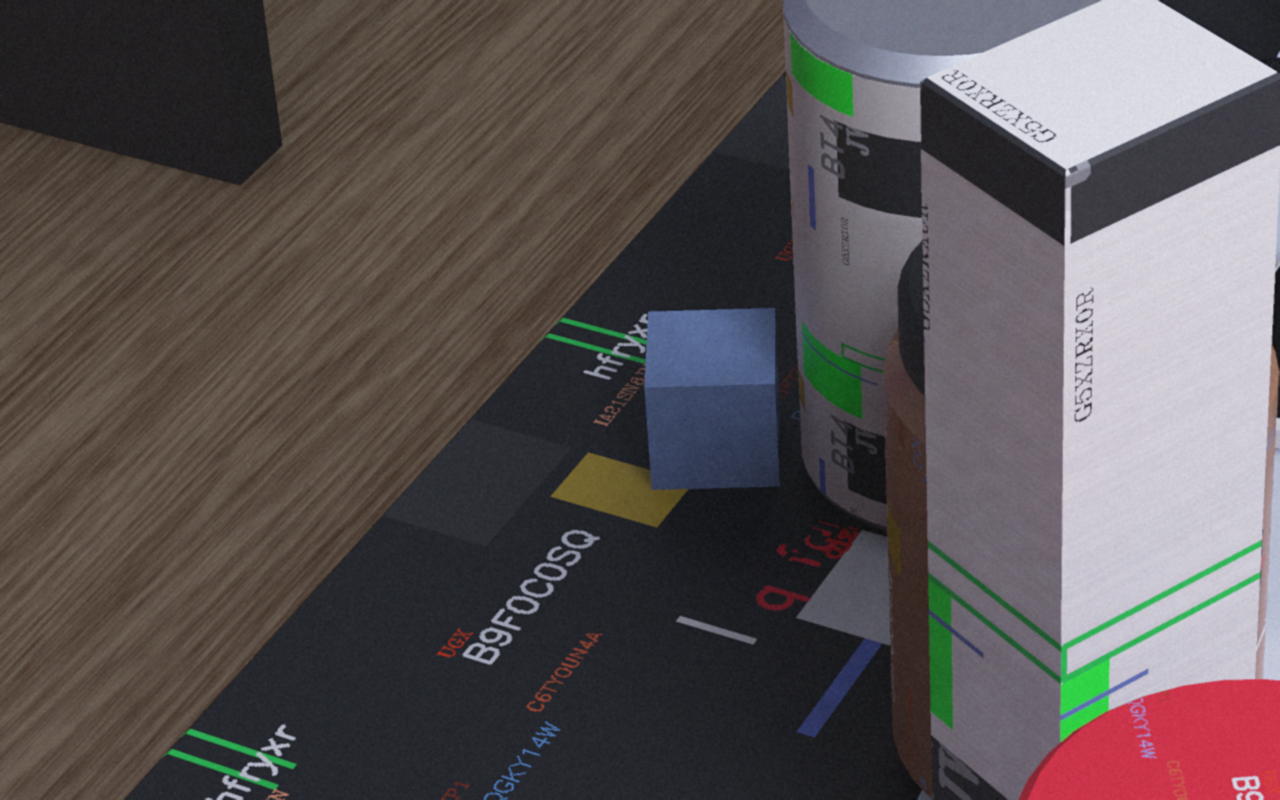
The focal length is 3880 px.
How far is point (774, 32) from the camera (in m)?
2.611
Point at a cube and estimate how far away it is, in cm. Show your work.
Location: (712, 399)
Opposite edges: (709, 310), (715, 487)
Apparent size = √((715 − 709)² + (487 − 310)²) = 177 px
Actual size ≈ 3.9 cm
Depth = focal length × actual size ÷ apparent size = 3880 × 3.9 ÷ 177 = 85.5 cm
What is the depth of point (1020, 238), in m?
0.596
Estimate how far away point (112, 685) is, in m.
2.109
